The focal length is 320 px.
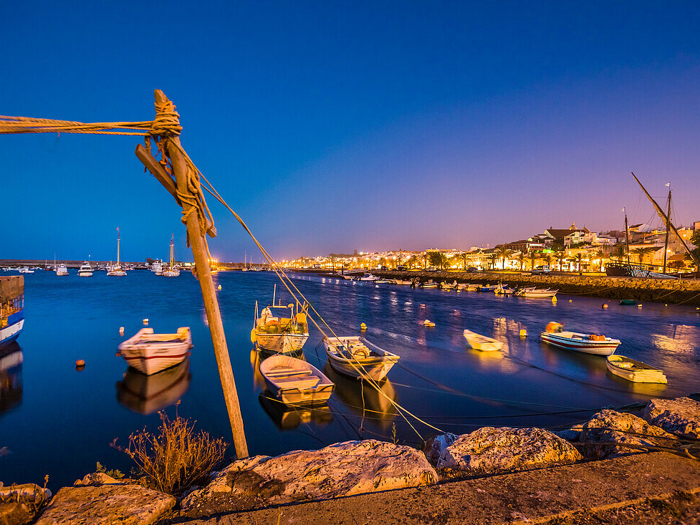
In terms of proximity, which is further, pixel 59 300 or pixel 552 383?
pixel 59 300

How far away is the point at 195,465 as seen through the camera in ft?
13.5

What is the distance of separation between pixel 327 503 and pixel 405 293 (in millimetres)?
56305

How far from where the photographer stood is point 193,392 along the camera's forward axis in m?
12.0

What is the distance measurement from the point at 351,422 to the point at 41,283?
297ft

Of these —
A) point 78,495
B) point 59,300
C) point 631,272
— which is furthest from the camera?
point 631,272

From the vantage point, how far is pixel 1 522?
8.52ft

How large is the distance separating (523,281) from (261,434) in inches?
2501

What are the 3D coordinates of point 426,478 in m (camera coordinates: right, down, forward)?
(0.75, 2.11, 3.08)

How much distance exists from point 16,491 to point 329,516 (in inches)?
116

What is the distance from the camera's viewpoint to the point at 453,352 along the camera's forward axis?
58.1 ft

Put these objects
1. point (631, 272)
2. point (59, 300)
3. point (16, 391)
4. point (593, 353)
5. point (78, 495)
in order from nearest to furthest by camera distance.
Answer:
point (78, 495)
point (16, 391)
point (593, 353)
point (59, 300)
point (631, 272)

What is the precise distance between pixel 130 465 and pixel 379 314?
91.3 ft

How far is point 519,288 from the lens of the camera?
2029 inches

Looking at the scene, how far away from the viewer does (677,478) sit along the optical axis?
2908 mm

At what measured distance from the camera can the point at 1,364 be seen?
1478 cm

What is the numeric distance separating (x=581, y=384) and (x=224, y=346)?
14.2 meters

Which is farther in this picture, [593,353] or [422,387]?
[593,353]

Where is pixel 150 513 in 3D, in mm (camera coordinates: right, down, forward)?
(-1662, 2103, 2683)

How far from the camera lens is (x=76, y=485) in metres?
3.26

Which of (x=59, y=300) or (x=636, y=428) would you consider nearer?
(x=636, y=428)

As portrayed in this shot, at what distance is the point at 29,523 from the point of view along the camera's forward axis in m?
2.67

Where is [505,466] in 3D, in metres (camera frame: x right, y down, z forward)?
(1.67, 2.20, 3.37)
